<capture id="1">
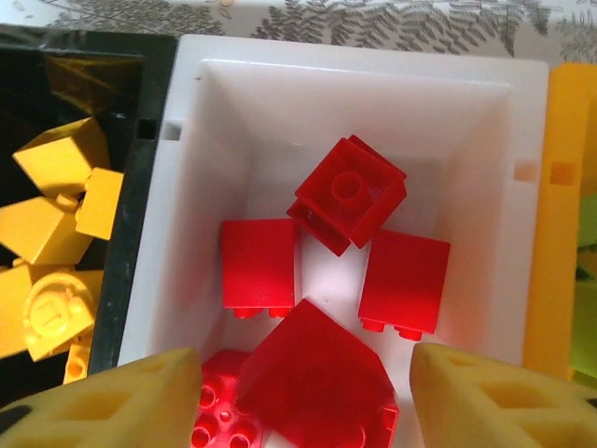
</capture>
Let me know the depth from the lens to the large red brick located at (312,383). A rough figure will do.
I'd say 11 cm.

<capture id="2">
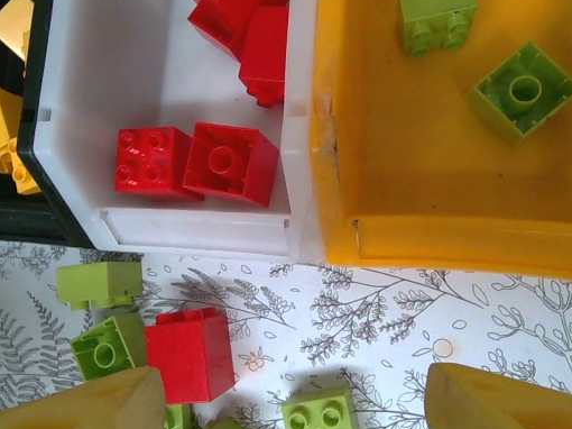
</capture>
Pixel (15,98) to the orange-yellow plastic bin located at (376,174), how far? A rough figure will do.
Best guess: 22 cm.

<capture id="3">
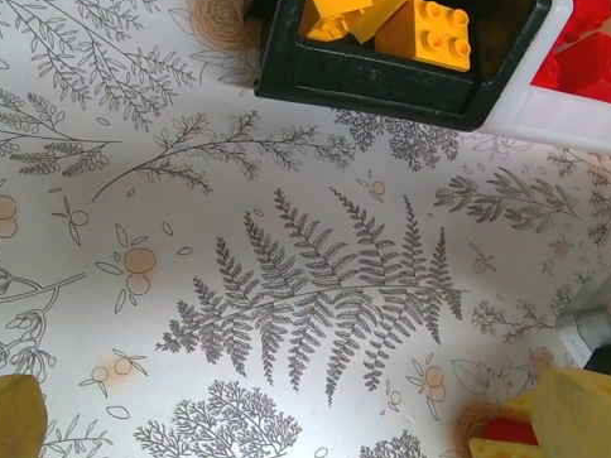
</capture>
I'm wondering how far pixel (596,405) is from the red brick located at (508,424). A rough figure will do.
Close to 20 cm.

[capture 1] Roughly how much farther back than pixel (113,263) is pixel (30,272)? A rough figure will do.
It's 5 cm farther away.

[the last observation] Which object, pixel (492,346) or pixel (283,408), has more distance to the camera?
Pixel (492,346) is the farther one.

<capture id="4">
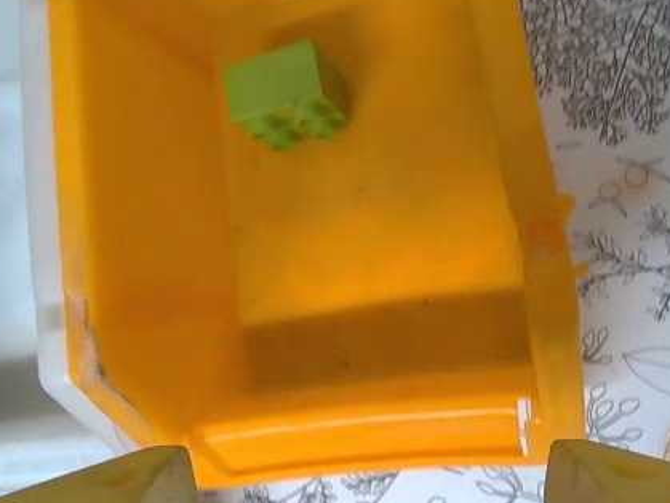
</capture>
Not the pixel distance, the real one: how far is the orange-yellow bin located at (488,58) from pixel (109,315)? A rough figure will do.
They're about 11 cm apart.

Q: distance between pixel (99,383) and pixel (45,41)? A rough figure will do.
Straight line: 9 cm.

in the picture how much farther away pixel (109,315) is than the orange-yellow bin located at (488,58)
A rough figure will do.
By about 3 cm.

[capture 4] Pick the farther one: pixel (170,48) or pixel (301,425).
Pixel (170,48), it's more distant.

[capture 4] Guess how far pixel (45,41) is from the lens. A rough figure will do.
Estimated at 17 cm.

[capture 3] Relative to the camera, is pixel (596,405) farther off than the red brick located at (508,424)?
no

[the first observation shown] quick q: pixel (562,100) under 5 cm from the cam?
no

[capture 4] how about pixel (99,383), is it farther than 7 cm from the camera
yes

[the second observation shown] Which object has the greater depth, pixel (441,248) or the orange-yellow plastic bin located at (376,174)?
The orange-yellow plastic bin located at (376,174), by depth.

